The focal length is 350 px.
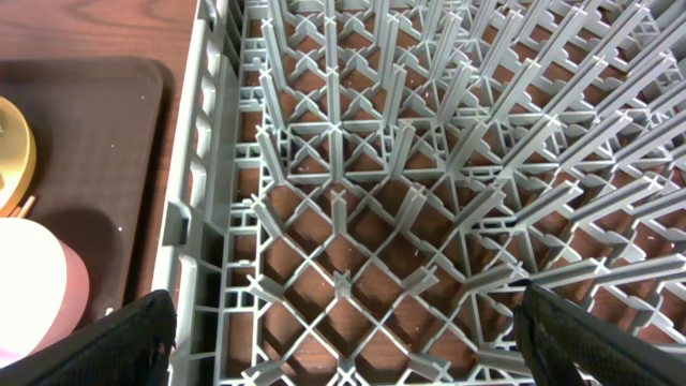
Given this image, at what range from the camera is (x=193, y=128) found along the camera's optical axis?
0.817 ft

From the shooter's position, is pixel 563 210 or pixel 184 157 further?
pixel 563 210

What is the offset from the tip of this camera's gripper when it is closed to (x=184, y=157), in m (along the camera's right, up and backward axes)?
(-0.105, 0.058, -0.140)

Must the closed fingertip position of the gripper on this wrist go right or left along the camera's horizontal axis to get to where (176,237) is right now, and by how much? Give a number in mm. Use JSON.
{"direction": "left", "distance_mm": 107}

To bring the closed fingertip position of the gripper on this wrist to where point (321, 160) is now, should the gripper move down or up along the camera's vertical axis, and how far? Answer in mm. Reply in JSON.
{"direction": "up", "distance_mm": 64}

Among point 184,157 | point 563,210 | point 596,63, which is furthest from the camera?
point 563,210

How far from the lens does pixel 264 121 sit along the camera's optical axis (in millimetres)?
346

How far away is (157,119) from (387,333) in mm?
308

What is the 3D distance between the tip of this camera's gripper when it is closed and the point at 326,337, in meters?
0.20

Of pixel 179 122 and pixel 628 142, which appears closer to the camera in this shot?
pixel 179 122

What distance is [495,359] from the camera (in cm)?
25.6

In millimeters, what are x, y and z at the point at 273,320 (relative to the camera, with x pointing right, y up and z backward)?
(-54, -106, -286)

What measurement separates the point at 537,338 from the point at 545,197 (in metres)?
0.21

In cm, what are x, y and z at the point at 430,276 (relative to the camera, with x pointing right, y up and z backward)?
(5.5, -5.2, -21.2)

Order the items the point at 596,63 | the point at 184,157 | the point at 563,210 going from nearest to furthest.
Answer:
the point at 184,157
the point at 596,63
the point at 563,210

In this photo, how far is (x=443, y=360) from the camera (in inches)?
9.18

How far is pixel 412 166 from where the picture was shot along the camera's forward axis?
0.33 meters

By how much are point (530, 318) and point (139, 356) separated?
0.318 ft

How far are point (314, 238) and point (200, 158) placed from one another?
0.12 m

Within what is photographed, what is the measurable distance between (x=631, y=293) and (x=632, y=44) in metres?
0.27

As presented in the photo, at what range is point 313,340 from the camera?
0.920ft

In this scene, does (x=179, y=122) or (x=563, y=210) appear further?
(x=563, y=210)

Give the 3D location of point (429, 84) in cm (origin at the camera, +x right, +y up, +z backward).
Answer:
(9.3, 11.2, -36.1)

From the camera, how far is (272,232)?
11.39 inches

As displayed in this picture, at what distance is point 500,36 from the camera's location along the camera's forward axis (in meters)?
0.32

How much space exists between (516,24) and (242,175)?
28.0 centimetres

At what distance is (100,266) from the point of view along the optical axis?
30.4cm
